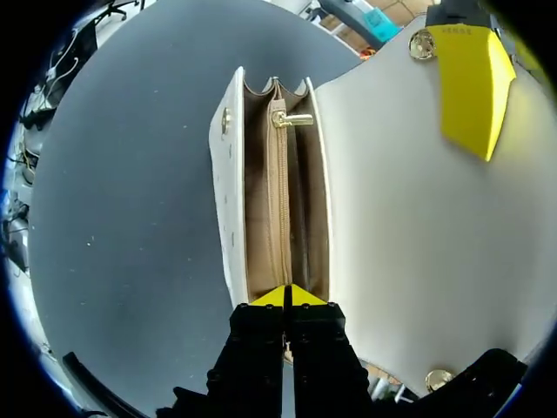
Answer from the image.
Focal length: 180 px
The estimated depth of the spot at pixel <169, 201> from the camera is 16.0 cm.
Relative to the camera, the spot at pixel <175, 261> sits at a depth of 16.1 cm.
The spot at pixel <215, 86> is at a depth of 18.3 cm.
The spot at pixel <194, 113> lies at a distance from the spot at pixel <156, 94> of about 6.4 cm.
